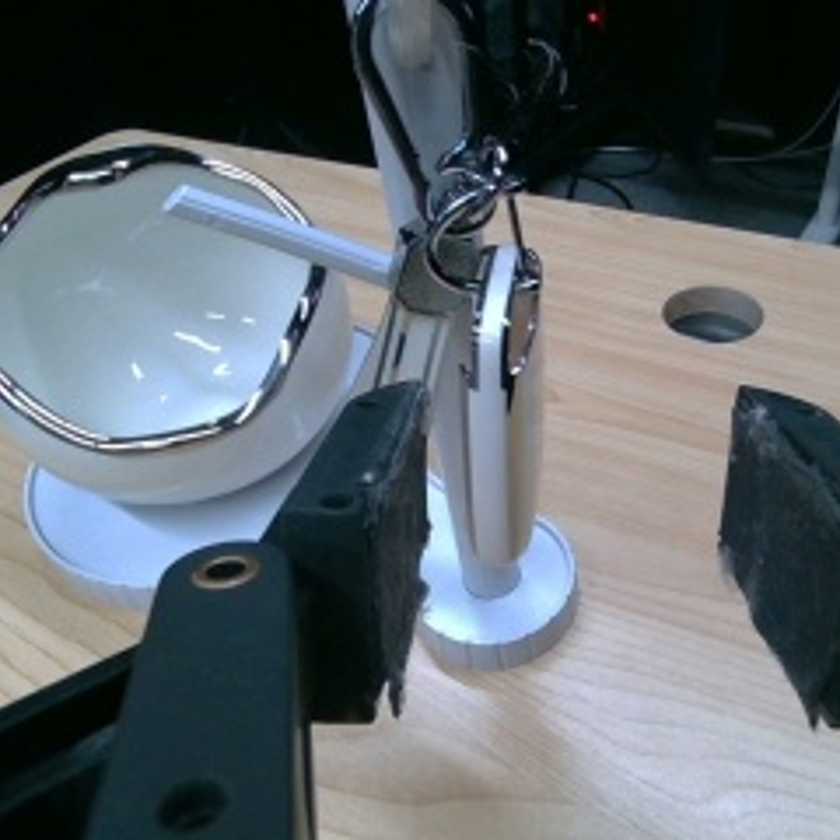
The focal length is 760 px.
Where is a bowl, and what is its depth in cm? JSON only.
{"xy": [159, 334], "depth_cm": 32.2}
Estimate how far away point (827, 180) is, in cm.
158.5
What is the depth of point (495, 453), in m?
0.163
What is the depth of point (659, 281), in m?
0.411
